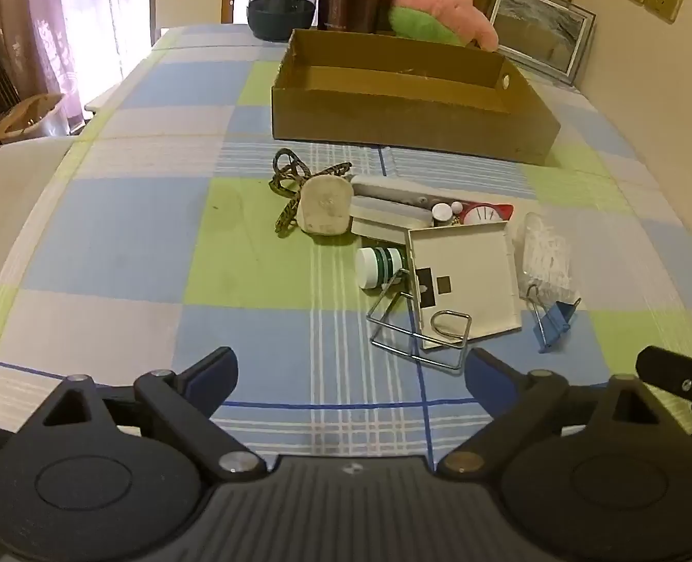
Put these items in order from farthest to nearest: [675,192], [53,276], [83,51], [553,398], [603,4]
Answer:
[83,51], [603,4], [675,192], [53,276], [553,398]

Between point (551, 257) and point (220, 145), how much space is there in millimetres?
355

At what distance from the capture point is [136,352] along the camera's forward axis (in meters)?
0.246

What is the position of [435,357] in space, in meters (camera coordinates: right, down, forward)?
(0.065, 0.056, 0.272)

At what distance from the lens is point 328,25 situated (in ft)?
1.875

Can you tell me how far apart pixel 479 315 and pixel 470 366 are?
159 mm

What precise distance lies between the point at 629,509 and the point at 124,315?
309 mm

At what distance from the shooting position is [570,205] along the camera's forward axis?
0.392 metres

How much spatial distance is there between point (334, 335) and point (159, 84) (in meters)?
0.460

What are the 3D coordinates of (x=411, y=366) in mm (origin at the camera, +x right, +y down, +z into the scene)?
(46, 61, 267)

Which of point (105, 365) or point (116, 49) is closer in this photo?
point (105, 365)

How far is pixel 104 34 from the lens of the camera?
3.893 feet

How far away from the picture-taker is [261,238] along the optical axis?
0.321 m

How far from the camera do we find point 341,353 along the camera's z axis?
0.268 m

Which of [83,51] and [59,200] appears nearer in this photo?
[59,200]

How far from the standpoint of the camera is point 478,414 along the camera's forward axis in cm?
24.7

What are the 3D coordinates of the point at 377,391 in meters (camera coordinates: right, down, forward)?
(0.021, 0.075, 0.253)

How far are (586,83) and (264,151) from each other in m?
0.671

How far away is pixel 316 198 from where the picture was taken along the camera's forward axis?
1.010 feet

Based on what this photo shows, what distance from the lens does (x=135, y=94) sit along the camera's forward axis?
44.4 centimetres

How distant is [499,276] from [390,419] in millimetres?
140

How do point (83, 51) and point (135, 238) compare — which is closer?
point (135, 238)

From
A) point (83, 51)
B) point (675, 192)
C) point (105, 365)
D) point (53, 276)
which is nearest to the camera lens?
point (105, 365)
